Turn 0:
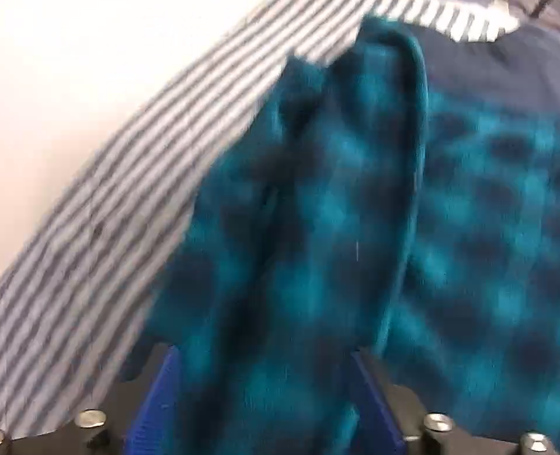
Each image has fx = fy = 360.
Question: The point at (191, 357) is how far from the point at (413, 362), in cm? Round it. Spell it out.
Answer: twelve centimetres

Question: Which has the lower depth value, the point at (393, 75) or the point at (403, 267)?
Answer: the point at (403, 267)

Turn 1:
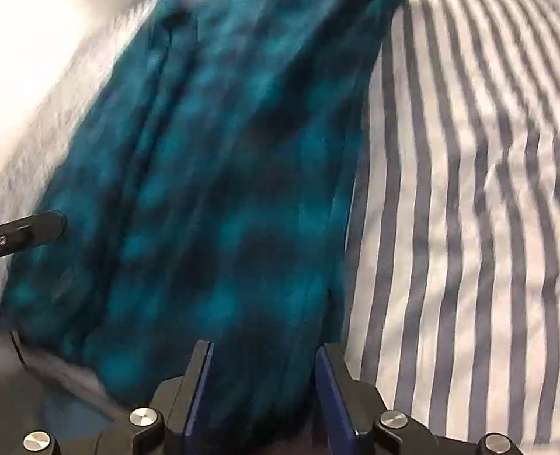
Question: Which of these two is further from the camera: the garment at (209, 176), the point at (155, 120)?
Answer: the point at (155, 120)

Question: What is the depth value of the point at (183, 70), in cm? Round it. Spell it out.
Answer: thirty-six centimetres

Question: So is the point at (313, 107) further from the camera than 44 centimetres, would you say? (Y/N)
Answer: N

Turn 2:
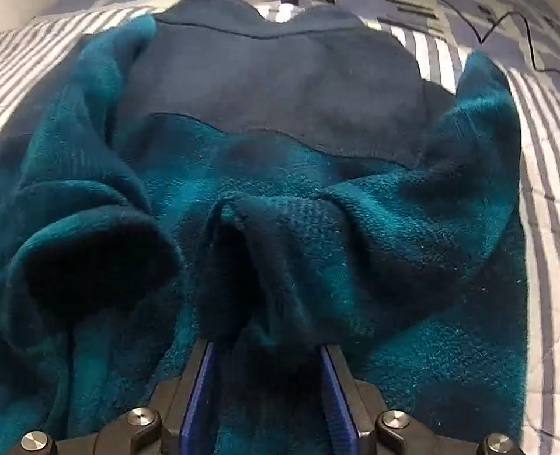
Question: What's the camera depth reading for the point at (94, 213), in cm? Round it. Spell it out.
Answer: ten centimetres

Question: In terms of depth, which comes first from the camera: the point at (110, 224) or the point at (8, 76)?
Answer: the point at (110, 224)

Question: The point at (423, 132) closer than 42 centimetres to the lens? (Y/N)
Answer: Y

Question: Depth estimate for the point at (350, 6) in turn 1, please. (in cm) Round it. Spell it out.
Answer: thirty centimetres

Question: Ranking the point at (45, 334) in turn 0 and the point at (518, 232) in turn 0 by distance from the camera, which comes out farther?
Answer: the point at (45, 334) in turn 0

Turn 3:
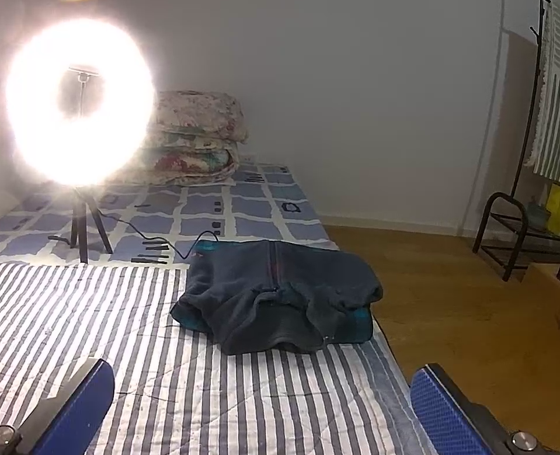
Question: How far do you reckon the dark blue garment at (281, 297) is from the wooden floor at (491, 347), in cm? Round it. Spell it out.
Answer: one hundred one centimetres

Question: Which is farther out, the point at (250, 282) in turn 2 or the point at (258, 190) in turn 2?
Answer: the point at (258, 190) in turn 2

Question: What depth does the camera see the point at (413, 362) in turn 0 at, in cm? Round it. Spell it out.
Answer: eighteen centimetres

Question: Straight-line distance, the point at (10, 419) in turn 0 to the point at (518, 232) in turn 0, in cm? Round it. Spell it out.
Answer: forty-two centimetres

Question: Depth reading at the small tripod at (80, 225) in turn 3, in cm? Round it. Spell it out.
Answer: sixty-four centimetres

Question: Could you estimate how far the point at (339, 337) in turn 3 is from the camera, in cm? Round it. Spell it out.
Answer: fifty-three centimetres

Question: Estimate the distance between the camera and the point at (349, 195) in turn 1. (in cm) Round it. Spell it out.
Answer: twenty-three centimetres

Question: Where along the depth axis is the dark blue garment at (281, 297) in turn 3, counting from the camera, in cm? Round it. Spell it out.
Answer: fifty-one centimetres

